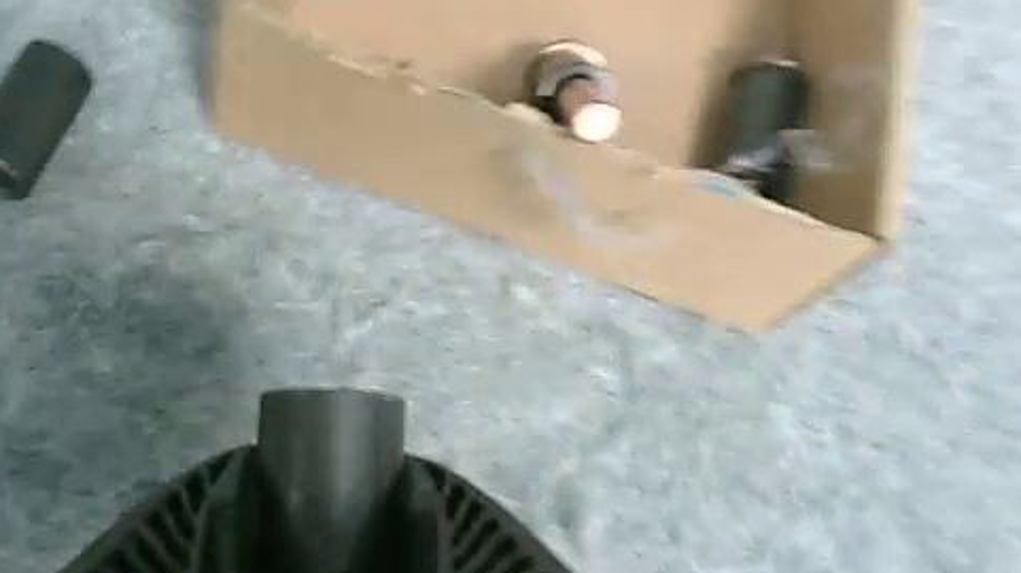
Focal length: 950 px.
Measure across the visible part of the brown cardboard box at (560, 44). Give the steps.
Real span: about 15.8 cm
Edges: (218, 24), (908, 66)
Apparent span = sqrt((908 - 218)^2 + (66 - 24)^2) = 691 px
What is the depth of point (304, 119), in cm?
21.8
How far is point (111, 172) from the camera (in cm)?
22.7
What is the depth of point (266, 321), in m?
0.22
